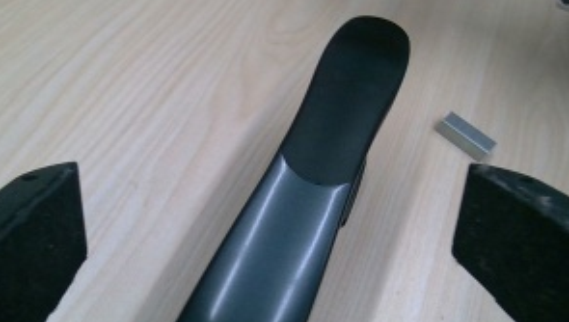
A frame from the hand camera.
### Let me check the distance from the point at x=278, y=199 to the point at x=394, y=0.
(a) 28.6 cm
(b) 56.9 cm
a

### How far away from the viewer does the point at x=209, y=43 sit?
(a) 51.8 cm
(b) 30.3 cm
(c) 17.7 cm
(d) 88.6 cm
b

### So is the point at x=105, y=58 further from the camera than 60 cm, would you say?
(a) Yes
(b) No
b

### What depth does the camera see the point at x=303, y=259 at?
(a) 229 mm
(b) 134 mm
b

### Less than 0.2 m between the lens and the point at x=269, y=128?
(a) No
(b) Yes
a

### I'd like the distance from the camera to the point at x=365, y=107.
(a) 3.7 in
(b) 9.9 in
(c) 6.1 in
c

